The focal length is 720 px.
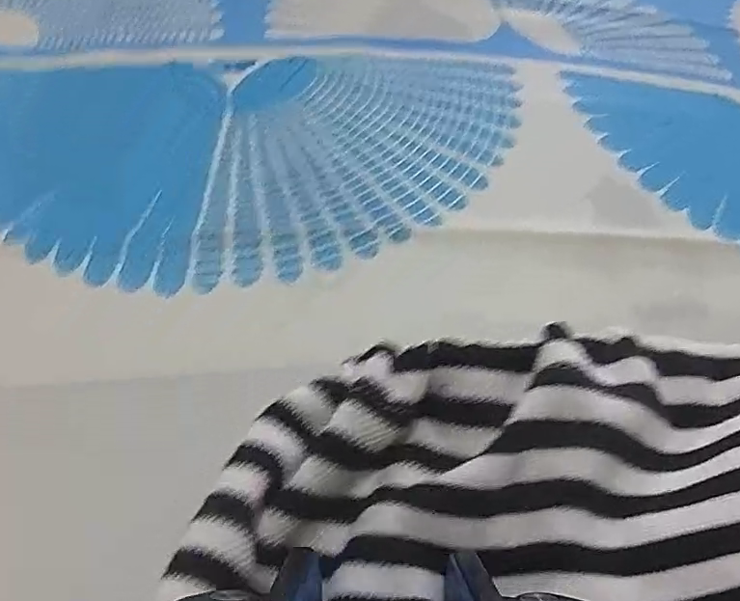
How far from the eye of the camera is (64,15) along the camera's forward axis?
35.4cm

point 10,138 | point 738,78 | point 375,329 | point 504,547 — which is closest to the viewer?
point 504,547

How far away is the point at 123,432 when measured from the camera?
0.680ft

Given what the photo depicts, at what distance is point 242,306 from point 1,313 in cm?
8.9

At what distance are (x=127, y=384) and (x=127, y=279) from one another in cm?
4.4

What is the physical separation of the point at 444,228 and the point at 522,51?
5.89 inches

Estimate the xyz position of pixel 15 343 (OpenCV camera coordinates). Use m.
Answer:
(-0.122, 0.012, 0.223)

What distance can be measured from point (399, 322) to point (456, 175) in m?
0.084

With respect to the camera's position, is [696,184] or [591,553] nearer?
[591,553]

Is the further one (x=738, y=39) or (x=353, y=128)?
(x=738, y=39)

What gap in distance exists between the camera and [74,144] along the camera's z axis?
28.6 cm

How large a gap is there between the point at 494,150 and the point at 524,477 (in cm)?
17.9

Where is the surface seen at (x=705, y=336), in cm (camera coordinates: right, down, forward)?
(13.0, 1.1, 25.5)

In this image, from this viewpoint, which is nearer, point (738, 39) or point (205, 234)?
point (205, 234)

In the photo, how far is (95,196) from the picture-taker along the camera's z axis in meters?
0.268

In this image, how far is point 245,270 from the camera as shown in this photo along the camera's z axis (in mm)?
251

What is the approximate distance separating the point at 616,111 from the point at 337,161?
15.1 cm

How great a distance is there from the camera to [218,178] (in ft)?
0.915

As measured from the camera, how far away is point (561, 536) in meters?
0.160

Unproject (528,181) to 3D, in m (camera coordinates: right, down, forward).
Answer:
(0.067, -0.052, 0.297)

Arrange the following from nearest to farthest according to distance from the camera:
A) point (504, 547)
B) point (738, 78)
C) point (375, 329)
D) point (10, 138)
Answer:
point (504, 547) < point (375, 329) < point (10, 138) < point (738, 78)

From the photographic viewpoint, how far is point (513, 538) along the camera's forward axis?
0.159 meters

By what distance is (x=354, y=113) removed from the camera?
1.028 feet
